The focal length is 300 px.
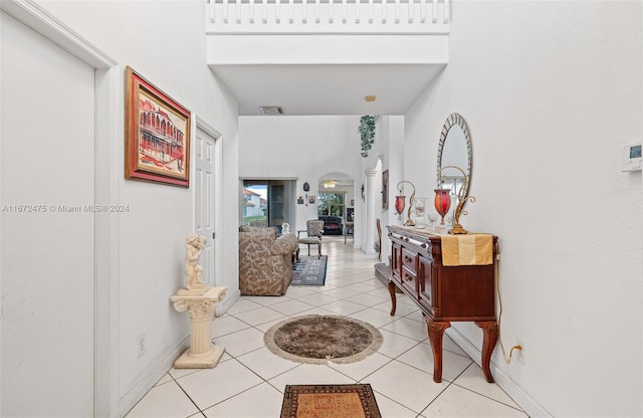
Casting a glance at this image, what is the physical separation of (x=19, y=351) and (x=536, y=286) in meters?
2.56

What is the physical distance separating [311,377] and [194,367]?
35.6 inches

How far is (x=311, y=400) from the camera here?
6.20ft

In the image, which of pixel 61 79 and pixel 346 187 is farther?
pixel 346 187

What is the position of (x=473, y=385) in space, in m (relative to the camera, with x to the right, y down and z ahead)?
(1.06, 1.22, 2.08)

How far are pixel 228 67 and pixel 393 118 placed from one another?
3698 millimetres

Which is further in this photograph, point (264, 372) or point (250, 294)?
point (250, 294)

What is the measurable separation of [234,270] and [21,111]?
9.65 feet

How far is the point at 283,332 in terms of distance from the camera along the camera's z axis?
2.96 m

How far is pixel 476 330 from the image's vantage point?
243cm

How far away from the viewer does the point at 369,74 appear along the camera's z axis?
323 centimetres

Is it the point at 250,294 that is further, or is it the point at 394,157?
the point at 394,157

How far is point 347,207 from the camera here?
1595 centimetres

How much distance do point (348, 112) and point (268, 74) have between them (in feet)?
5.52

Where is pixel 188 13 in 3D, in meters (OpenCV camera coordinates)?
(-1.16, -1.70, 2.62)

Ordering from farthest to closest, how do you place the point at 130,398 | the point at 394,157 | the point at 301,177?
1. the point at 301,177
2. the point at 394,157
3. the point at 130,398

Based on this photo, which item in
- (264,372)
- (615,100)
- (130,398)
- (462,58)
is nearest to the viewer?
(615,100)

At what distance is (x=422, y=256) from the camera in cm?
230

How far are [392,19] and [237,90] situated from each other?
1942mm

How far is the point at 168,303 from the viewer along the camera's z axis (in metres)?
2.28

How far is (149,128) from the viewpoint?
6.57 ft

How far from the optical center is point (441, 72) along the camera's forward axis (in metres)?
3.14

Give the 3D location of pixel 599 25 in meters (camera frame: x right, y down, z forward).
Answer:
(1.23, -0.81, 1.33)
